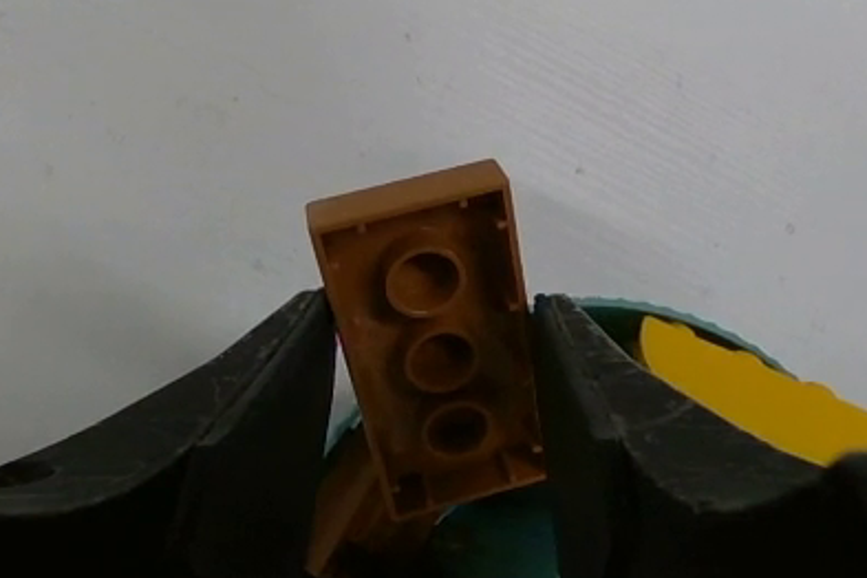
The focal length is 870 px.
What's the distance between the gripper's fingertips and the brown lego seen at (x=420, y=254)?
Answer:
1.4 cm.
